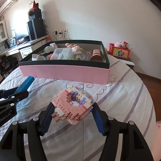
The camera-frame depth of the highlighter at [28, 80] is 154 mm.
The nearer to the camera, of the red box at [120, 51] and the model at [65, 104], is the model.
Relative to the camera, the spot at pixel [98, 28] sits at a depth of 1037 mm.
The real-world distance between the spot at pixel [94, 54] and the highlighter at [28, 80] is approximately 197 mm.
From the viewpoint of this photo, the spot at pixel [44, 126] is 61 mm away.
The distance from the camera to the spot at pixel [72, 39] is 1233 mm.
